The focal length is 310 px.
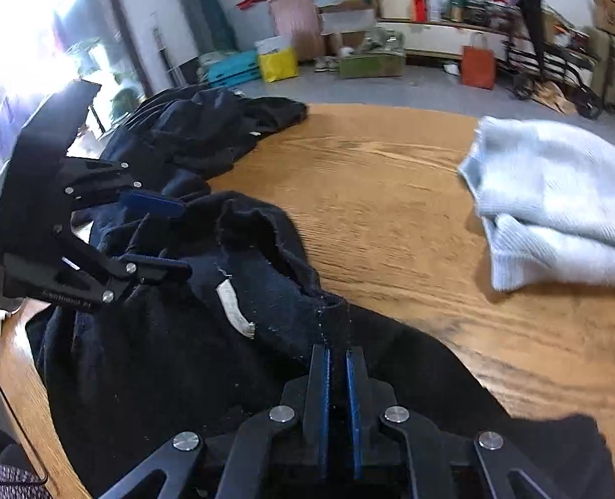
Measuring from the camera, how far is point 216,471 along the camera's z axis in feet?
0.185

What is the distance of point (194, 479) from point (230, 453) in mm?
11

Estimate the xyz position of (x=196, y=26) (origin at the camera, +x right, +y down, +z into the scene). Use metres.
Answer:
(-1.046, -2.047, 2.141)

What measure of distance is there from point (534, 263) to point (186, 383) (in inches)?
10.31

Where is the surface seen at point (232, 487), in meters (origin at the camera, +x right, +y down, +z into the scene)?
(-0.016, 0.047, 0.047)

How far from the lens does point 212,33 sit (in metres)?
2.259

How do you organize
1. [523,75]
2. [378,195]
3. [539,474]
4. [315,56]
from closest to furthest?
[539,474] → [378,195] → [523,75] → [315,56]

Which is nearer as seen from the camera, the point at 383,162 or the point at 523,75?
the point at 383,162

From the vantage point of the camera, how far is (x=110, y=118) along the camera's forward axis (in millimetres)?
2015

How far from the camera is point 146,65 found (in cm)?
199.4

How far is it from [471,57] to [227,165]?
1.835 m

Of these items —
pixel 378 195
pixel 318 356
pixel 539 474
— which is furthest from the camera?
pixel 378 195

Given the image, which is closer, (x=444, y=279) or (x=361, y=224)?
(x=444, y=279)

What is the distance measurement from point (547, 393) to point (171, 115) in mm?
553

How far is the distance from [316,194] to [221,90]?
0.911 feet

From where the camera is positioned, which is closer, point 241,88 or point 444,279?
point 444,279

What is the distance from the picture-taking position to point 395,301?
9.21 inches

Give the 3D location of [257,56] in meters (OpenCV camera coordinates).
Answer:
(-0.442, -1.601, 2.173)

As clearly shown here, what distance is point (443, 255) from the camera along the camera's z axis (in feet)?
0.833

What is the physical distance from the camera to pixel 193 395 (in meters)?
0.163

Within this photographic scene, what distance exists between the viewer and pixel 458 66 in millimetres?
1690

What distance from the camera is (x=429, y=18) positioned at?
5.185 ft

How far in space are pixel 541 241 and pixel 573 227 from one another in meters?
0.043
